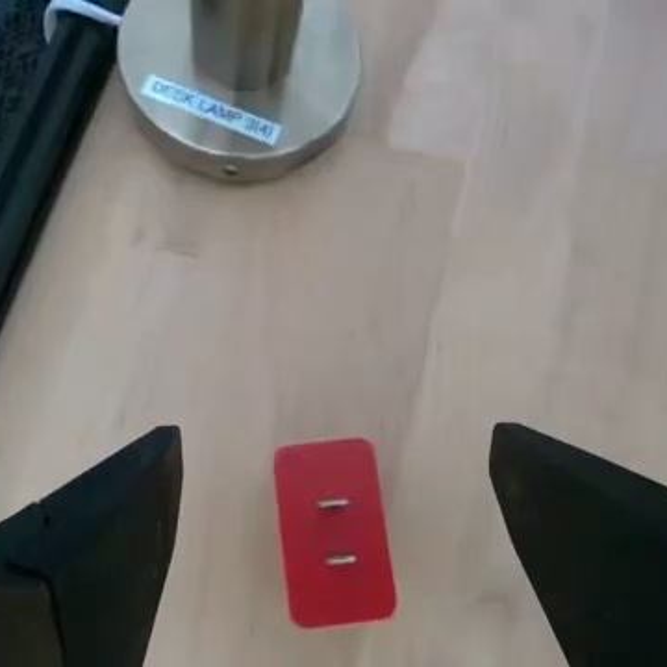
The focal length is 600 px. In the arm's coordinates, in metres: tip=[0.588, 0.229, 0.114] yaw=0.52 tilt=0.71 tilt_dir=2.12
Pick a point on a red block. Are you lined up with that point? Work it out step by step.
Red block: at (334, 528)
Spot straight below the gripper: (323, 479)
Offset right in the picture ≈ 0.002 m
Offset up in the picture ≈ -0.012 m
Picture right, in the arm's axes = (cos(yaw), sin(yaw)) = (cos(0.52), sin(0.52)) = (0.868, 0.497)
Picture up, in the arm's axes = (-sin(yaw), cos(yaw)) = (-0.497, 0.868)
Move = offset right × picture right + offset up × picture up = 0.002 × (0.868, 0.497) + (-0.012) × (-0.497, 0.868) = (0.008, -0.009) m
New position = tip + move = (0.588, 0.229) + (0.008, -0.009) = (0.596, 0.220) m
Distance to move = √(0.008² + (-0.009)²) = 0.012 m
Lined up (within 0.02 m)? 0.012 < 0.02, so yes
